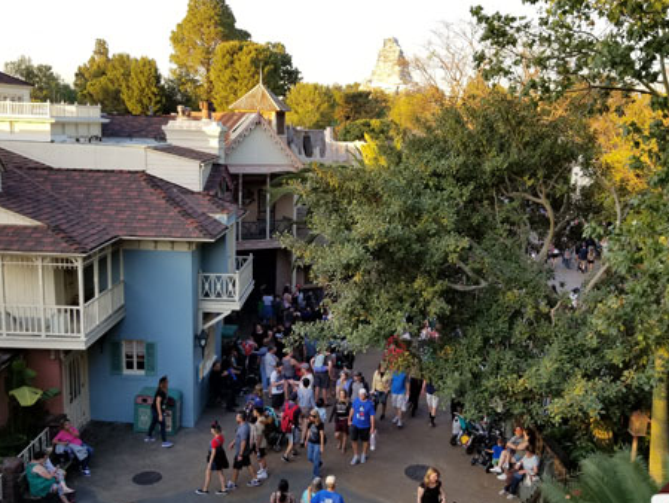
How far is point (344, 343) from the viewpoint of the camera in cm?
1446

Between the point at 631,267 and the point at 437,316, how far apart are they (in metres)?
3.86

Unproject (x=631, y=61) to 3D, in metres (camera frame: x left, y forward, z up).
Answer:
(-4.44, 10.91, 2.83)

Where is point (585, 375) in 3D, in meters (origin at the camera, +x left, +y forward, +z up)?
(-4.36, 12.48, -2.16)

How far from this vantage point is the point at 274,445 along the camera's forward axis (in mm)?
16251

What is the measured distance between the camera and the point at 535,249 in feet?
60.0

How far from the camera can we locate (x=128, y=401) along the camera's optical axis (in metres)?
17.6

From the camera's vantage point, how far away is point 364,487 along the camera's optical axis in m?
14.5

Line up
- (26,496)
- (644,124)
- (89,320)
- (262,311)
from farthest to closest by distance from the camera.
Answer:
(262,311) → (644,124) → (89,320) → (26,496)

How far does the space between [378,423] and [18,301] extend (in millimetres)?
8996

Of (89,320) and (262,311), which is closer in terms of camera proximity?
(89,320)

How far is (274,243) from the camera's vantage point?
29115 mm

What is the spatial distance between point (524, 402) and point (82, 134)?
2509 centimetres

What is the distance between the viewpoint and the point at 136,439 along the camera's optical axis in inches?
656

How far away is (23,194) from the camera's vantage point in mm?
16630

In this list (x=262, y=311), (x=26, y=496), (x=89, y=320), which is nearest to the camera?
(x=26, y=496)

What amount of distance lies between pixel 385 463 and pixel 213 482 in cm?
377

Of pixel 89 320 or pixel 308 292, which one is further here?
pixel 308 292

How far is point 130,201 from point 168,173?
11.3 feet

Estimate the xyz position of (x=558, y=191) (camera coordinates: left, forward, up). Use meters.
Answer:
(-4.92, 15.90, 1.32)

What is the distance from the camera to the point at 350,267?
1334cm

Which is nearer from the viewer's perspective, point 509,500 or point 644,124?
point 509,500

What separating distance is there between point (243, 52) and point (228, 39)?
848 cm
